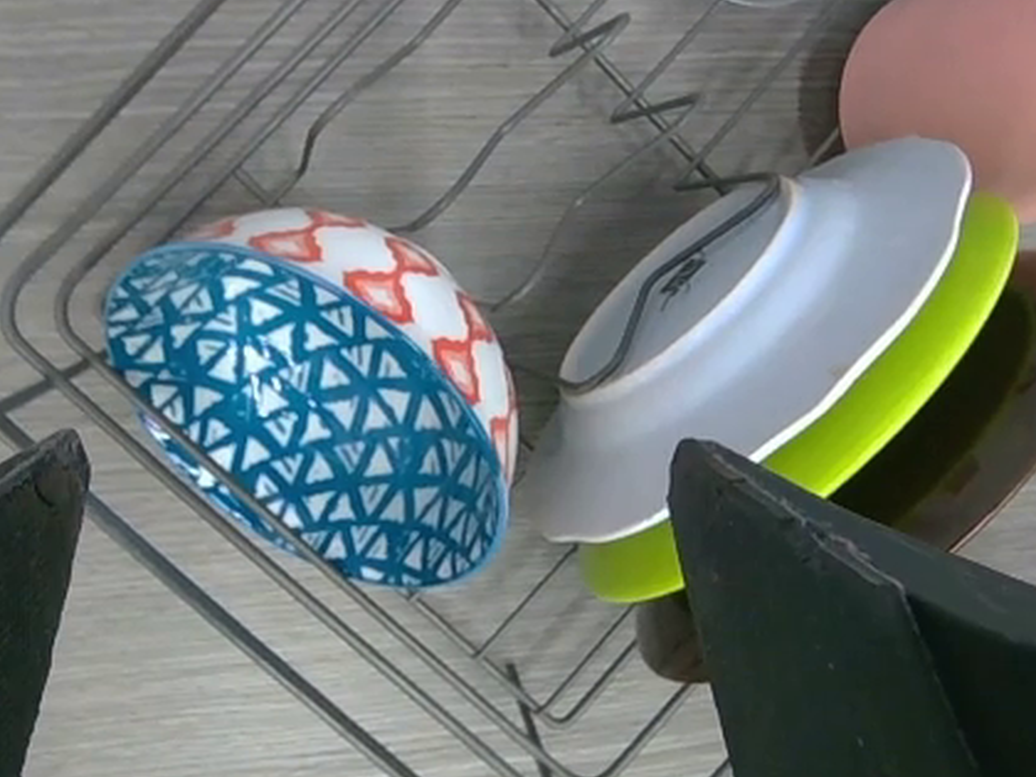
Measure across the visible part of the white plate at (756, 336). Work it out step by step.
Physical size ≈ 13.5 cm
Opposite edges: (536, 516), (966, 162)
Size in pixels = √((966 - 536)² + (516 - 162)²) = 557 px
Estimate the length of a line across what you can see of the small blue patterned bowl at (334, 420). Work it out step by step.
Physical size ≈ 11.2 cm
Opposite edges: (148, 254), (487, 558)
Size in pixels = √((487 - 148)² + (558 - 254)²) = 455 px
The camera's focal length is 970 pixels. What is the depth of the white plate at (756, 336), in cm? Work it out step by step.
Depth = focal length · physical size / size in pixels = 970 · 13.5 / 557 = 23.5 cm
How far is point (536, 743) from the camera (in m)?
0.342
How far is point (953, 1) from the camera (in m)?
0.291
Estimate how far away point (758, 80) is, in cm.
34.5
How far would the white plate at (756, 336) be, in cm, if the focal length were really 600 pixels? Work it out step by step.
Depth = focal length · physical size / size in pixels = 600 · 13.5 / 557 = 14.5 cm
